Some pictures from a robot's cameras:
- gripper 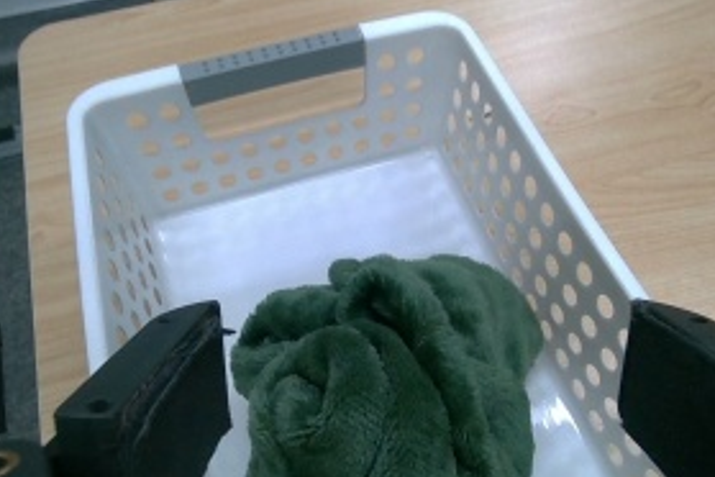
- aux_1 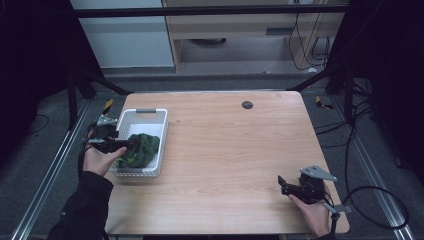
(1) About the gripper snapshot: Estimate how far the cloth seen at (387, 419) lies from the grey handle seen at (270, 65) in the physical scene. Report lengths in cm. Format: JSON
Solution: {"result_cm": 16.9}
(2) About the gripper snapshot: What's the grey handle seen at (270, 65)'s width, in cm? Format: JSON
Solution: {"result_cm": 1.6}
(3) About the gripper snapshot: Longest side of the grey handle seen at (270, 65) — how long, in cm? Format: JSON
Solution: {"result_cm": 7.9}
